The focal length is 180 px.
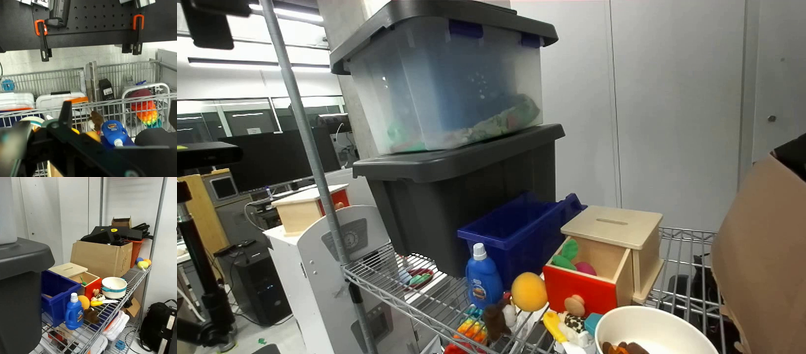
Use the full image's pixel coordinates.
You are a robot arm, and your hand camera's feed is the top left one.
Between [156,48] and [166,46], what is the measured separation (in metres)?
0.09

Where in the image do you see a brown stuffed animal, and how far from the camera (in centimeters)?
(97, 119), 60.3 centimeters

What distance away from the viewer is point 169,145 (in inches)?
21.77

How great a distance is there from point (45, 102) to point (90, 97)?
0.986ft

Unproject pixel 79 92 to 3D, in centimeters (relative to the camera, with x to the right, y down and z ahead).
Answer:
(-5.1, 2.2, 106.0)

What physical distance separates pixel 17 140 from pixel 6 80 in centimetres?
124.2

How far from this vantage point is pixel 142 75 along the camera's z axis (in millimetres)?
1289

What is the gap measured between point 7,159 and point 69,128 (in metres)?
0.04

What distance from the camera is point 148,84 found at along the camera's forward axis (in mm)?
1125

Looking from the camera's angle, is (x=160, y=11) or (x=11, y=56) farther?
(x=11, y=56)

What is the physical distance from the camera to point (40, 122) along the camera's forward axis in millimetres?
564

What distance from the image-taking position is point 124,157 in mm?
81

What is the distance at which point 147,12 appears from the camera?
50.4 centimetres

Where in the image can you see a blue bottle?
(114,131)

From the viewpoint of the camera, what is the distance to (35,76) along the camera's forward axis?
120.3 centimetres

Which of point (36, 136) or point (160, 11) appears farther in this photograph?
point (160, 11)

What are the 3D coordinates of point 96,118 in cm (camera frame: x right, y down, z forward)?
(2.6, 9.9, 60.5)

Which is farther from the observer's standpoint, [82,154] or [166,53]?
[166,53]

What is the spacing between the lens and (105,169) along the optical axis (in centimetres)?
7.2
